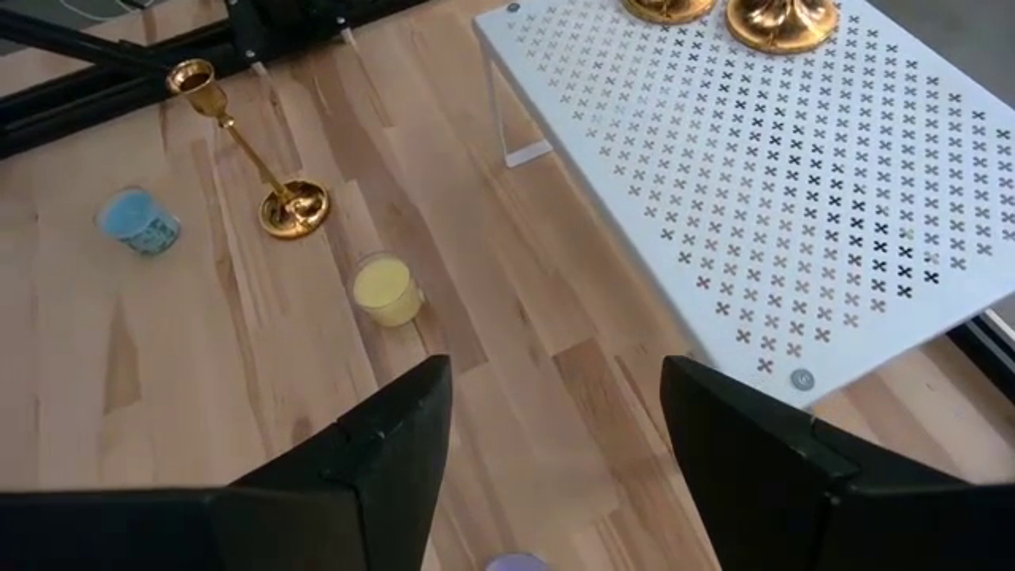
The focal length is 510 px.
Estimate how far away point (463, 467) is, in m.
0.373
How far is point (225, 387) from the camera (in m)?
0.416
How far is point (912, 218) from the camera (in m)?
0.259
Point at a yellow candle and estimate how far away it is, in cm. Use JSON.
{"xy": [386, 291], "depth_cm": 39.8}
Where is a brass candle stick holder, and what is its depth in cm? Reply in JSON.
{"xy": [784, 26], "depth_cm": 31.8}
